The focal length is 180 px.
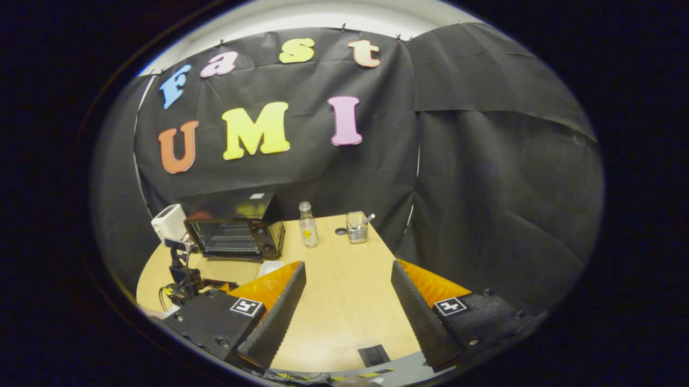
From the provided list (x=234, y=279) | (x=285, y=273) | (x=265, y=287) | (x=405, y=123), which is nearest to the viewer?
(x=265, y=287)

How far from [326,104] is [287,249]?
0.744 metres

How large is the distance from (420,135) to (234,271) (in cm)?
112.2

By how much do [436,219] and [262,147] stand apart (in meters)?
0.987

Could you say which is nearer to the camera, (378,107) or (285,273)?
(285,273)

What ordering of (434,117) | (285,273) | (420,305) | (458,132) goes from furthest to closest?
(434,117) → (458,132) → (285,273) → (420,305)

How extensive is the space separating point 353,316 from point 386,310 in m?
0.084

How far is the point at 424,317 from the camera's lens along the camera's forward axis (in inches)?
2.51

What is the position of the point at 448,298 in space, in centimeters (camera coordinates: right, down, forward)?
(6.4, 7.0, 7.5)

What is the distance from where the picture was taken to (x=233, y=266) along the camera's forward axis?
469mm

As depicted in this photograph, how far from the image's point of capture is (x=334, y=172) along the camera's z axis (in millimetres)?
839

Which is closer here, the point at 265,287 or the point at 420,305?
the point at 420,305

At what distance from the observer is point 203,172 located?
64.0 cm

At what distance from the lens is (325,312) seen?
1.117 feet

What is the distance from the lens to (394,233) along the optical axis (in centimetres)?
108.9

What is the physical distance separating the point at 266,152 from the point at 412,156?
2.540ft

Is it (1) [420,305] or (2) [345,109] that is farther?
(2) [345,109]

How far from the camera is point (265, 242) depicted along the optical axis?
506 mm

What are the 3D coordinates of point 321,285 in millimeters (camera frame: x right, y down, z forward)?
(-70, 289, 436)

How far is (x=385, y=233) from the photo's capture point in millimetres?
1071

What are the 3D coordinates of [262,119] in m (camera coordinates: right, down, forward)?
(-0.385, -0.421, 0.660)

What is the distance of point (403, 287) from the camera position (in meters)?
0.106

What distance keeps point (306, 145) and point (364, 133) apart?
0.290m
